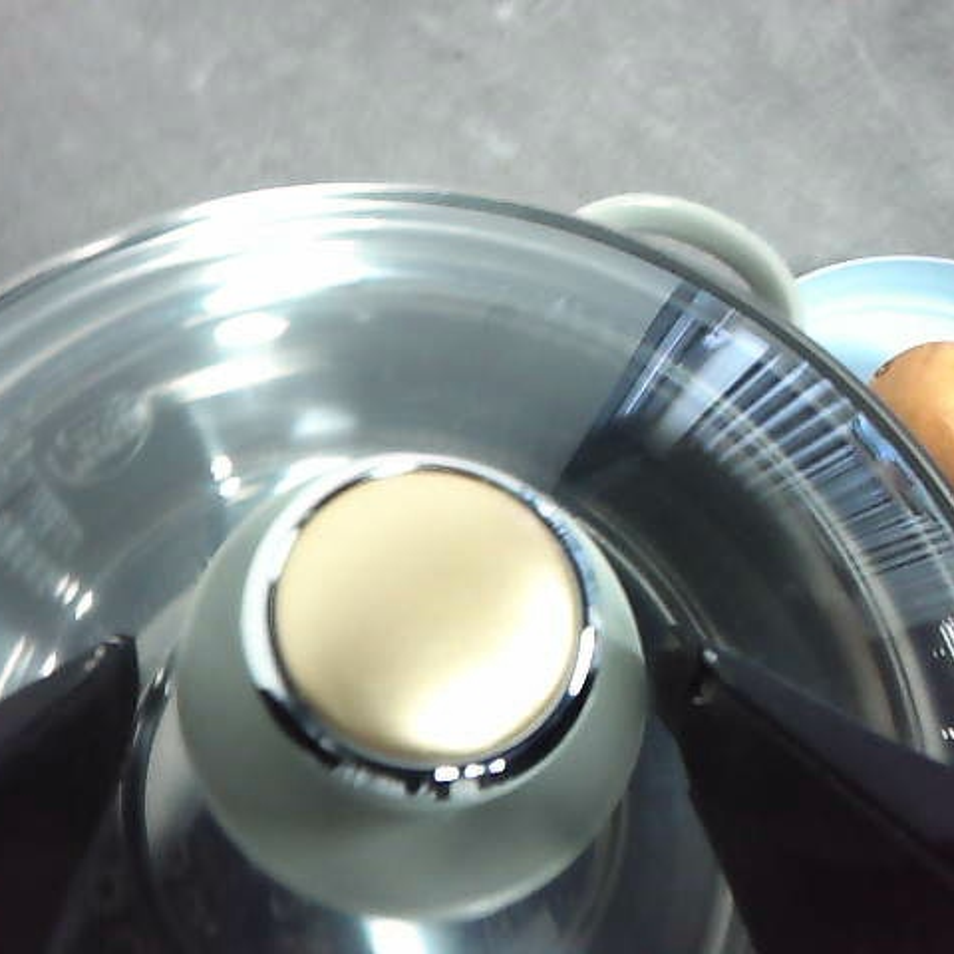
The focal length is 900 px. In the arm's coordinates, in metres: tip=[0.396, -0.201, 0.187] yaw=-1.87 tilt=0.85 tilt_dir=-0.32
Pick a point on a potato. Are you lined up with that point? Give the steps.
Potato: pixel (953, 392)
Where the gripper would land if it went straight down: (399, 660)
Offset right in the image ~ 0.188 m
Offset up in the image ~ 0.130 m
Image right, in the arm's axes = (cos(yaw), sin(yaw)) = (cos(-1.87), sin(-1.87)) = (-0.295, -0.956)
Image up, in the arm's axes = (-sin(yaw), cos(yaw)) = (0.956, -0.295)
Move = offset right * image right + offset up * image up = 0.188 * (-0.295, -0.956) + 0.130 * (0.956, -0.295) = (0.069, -0.218) m
Target = tip + move = (0.396, -0.201) + (0.069, -0.218) = (0.465, -0.419) m
Distance to move = sqrt(0.069**2 + (-0.218)**2) = 0.229 m
Lined up (within 0.02 m)? 0.229 >= 0.02, so no
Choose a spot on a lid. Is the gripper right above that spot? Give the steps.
Lid: pixel (34, 495)
Where the gripper would land if it went straight down: (399, 660)
Offset right in the image ~ -0.079 m
Offset up in the image ~ 0.052 m
Image right, in the arm's axes = (cos(yaw), sin(yaw)) = (cos(-1.87), sin(-1.87)) = (-0.295, -0.956)
Image up, in the arm's axes = (-sin(yaw), cos(yaw)) = (0.956, -0.295)
Move = offset right * image right + offset up * image up = -0.079 * (-0.295, -0.956) + 0.052 * (0.956, -0.295) = (0.073, 0.060) m
Target = tip + move = (0.396, -0.201) + (0.073, 0.060) = (0.469, -0.141) m
Distance to move = sqrt(0.073**2 + 0.060**2) = 0.094 m
Lined up (within 0.02 m)? 0.094 >= 0.02, so no
